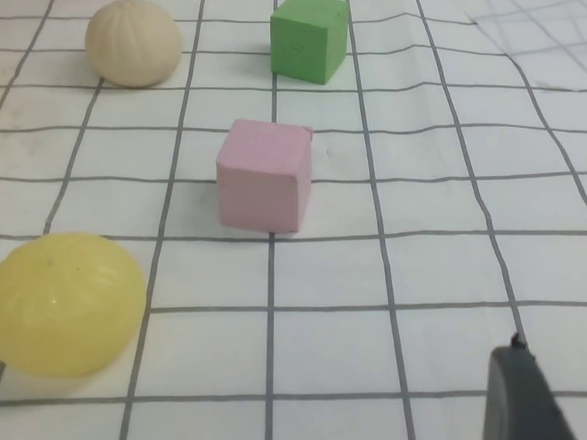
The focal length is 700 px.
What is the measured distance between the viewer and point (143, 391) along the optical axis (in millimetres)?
249

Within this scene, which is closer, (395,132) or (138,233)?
(138,233)

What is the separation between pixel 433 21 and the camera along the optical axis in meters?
0.452

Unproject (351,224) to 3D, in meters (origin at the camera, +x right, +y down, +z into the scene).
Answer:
(0.026, 0.002, 0.313)

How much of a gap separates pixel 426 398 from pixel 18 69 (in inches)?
11.80

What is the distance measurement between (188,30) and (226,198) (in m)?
0.183

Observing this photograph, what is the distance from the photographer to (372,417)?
0.241m

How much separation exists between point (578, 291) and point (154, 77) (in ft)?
0.801

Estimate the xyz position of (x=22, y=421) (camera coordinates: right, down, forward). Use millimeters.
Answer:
(-91, 68, 240)

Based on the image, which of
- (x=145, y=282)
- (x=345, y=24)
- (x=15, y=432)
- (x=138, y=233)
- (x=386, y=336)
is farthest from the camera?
(x=345, y=24)

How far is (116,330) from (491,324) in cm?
14.0

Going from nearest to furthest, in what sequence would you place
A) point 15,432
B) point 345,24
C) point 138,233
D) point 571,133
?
point 15,432
point 138,233
point 571,133
point 345,24

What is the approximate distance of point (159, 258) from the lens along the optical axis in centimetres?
29.8

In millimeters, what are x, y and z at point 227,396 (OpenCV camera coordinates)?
(-23, 62, 247)

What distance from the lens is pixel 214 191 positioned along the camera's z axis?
0.330 m

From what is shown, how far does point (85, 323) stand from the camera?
0.236 m

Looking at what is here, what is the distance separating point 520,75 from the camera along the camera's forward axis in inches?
15.96

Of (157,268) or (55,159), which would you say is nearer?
(157,268)

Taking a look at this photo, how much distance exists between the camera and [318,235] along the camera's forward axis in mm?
308

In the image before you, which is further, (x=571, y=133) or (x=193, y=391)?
(x=571, y=133)

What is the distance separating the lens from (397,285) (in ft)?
0.935

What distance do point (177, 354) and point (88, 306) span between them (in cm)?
4.1

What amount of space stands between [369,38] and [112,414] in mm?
288
